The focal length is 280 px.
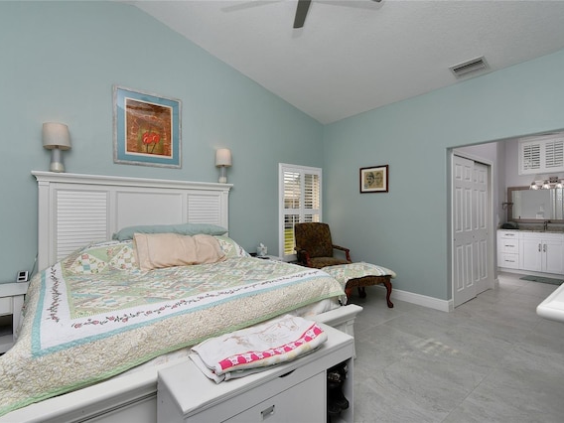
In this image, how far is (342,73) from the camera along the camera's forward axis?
357 cm

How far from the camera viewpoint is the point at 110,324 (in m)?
1.23

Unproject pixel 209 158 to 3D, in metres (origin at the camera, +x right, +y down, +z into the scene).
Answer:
(-0.97, -0.70, 3.66)

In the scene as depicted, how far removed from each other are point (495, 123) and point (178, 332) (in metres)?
3.71

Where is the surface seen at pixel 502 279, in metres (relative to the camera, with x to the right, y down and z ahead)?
(4.05, 1.25, 5.10)

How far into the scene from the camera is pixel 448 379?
208cm

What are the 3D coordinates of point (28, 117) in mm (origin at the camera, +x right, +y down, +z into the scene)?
(-2367, -875, 2574)

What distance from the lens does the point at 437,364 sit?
2.28 metres

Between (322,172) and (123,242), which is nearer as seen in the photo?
(123,242)

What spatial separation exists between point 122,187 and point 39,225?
79 centimetres

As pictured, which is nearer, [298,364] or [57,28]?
[298,364]

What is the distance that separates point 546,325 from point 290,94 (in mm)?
4285

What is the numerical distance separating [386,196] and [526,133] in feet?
5.46

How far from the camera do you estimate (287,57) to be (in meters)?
3.46

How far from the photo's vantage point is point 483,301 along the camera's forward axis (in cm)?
390

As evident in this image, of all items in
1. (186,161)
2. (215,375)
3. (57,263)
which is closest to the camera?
(215,375)

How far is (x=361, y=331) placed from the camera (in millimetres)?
2904

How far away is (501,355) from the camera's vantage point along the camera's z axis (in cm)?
242

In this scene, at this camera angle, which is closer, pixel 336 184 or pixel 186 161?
pixel 186 161

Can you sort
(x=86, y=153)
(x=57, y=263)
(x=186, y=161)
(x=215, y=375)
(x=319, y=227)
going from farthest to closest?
(x=319, y=227) > (x=186, y=161) > (x=86, y=153) > (x=57, y=263) > (x=215, y=375)

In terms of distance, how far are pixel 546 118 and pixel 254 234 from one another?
3.53 meters

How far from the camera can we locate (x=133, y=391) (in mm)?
1152

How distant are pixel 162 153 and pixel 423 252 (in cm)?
355
